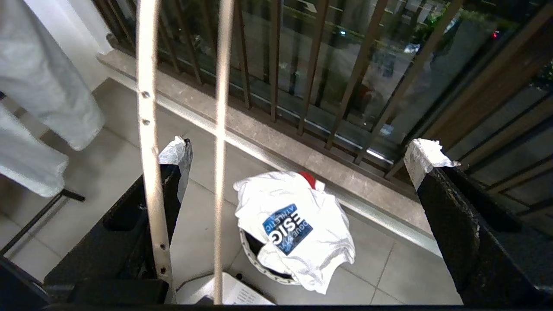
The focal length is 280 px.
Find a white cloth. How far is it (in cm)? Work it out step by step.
Position in the image: (290, 215)
Edges: (236, 190), (346, 261)
Size in the image = sqrt((346 - 236)^2 + (261 - 190)^2) = 131 px
True size ≈ 45.1 cm
Distance = focal length * true size / size in the image = 280 * 45.1 / 131 = 96.4 cm
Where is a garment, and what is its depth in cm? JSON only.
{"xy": [43, 84], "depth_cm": 82.7}
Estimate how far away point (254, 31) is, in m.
0.854
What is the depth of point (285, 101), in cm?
107.5
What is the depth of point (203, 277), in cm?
102.0
